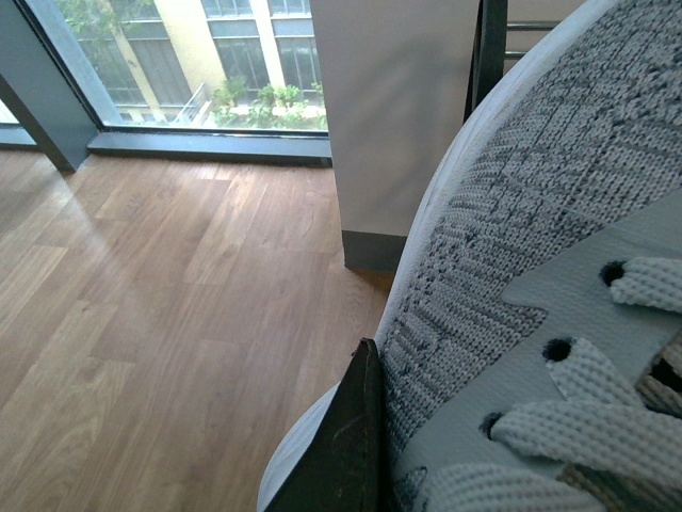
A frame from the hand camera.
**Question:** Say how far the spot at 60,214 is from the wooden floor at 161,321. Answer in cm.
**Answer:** My estimate is 53.0 cm.

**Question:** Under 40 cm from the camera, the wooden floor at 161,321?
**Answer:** no

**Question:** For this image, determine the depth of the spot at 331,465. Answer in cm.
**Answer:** Around 6.2 cm.

